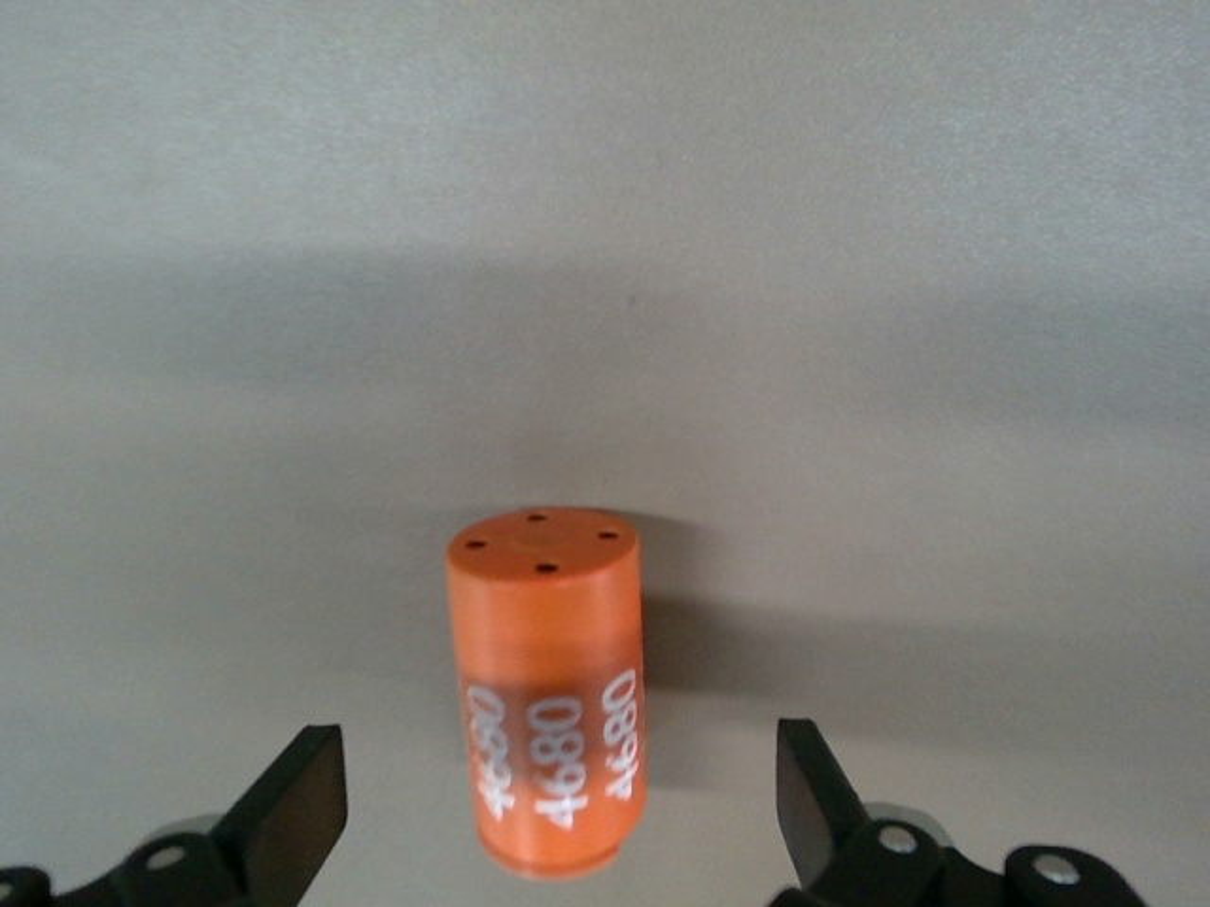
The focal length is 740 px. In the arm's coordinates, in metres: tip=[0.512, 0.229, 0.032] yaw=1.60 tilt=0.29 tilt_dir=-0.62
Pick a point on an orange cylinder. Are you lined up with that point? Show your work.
Orange cylinder: at (551, 709)
Going straight down, the gripper lands at: (565, 738)
Gap right in the picture ≈ -0.002 m
Gap up in the picture ≈ 0.010 m
Picture right, in the arm's axes = (cos(yaw), sin(yaw)) = (cos(1.60), sin(1.60)) = (-0.029, 1.000)
Picture up, in the arm's axes = (-sin(yaw), cos(yaw)) = (-1.000, -0.029)
Move = gap right * picture right + gap up * picture up = -0.002 * (-0.029, 1.000) + 0.010 * (-1.000, -0.029) = (-0.010, -0.002) m
Target = tip + move = (0.512, 0.229) + (-0.010, -0.002) = (0.502, 0.227) m
Length of the move = sqrt((-0.010)^2 + (-0.002)^2) = 0.010 m
Lined up (within 0.02 m)? 0.010 < 0.02, so yes
